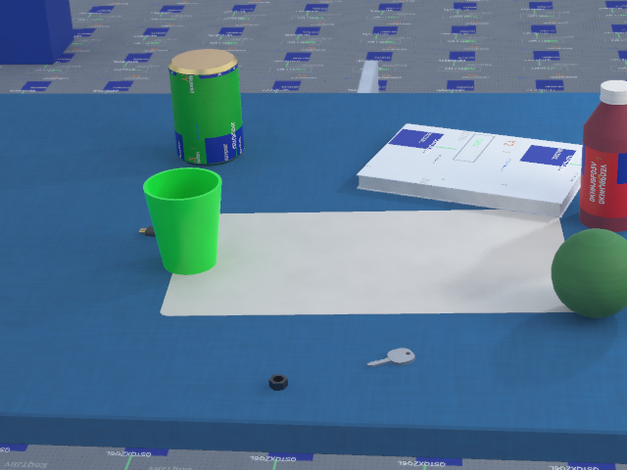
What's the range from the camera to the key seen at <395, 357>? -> 3.5 ft
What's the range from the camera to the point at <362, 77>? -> 11.3 ft
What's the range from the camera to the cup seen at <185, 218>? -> 3.9 ft
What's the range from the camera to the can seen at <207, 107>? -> 4.6 ft
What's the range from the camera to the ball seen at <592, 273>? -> 3.5 ft
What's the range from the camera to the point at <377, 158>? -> 4.6 ft
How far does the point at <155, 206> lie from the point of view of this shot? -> 3.9 ft
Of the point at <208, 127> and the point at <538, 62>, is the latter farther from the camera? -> Yep
